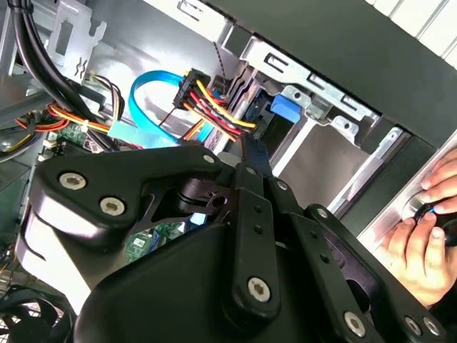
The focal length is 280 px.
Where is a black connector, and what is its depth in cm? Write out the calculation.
Position in the image: (188, 85)
Opposite edges: (177, 107), (202, 73)
Span in pixels = sqrt((202 - 177)^2 + (107 - 73)^2) = 42 px
True span: about 2.5 cm
Distance from the camera = focal length * true span / span in pixels = 280 * 2.5 / 42 = 16.7 cm
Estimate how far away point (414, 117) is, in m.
0.148
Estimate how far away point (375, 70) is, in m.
0.137
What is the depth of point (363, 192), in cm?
16.9
